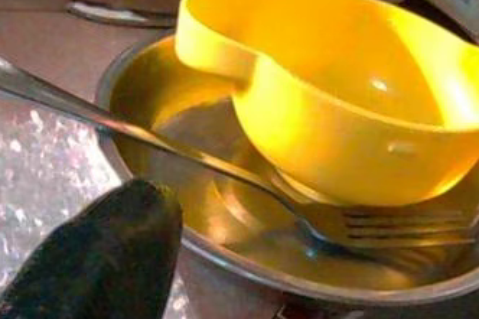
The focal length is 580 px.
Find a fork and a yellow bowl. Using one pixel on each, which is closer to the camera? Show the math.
Fork: at (351, 227), depth ≈ 21.6 cm
Yellow bowl: at (351, 140), depth ≈ 18.6 cm
Depths: 18.6 < 21.6
Closer: yellow bowl
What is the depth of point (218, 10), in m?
0.218
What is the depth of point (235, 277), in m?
0.192
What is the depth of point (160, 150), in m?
0.210
